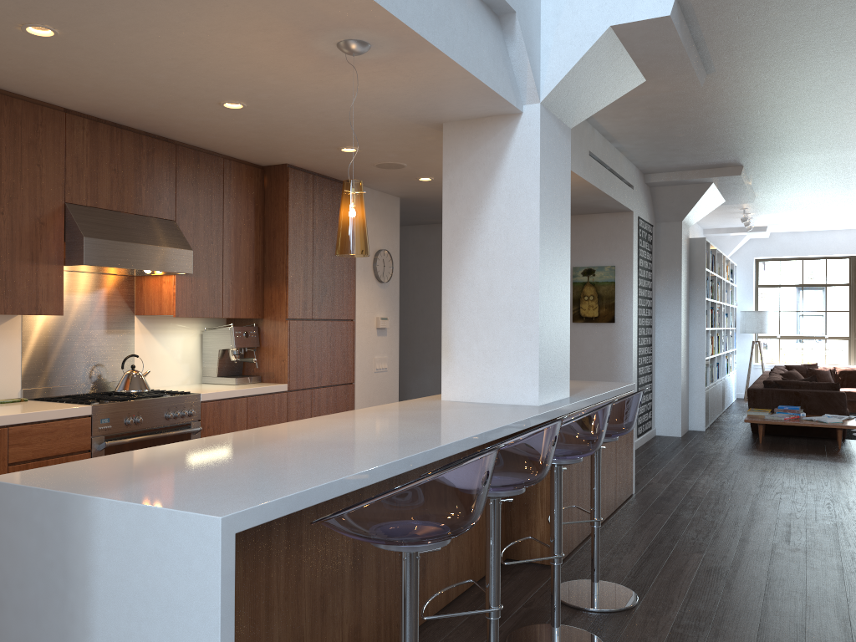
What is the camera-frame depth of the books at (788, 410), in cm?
869.4
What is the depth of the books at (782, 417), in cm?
836.2
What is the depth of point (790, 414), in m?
8.670
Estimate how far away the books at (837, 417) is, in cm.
840.6
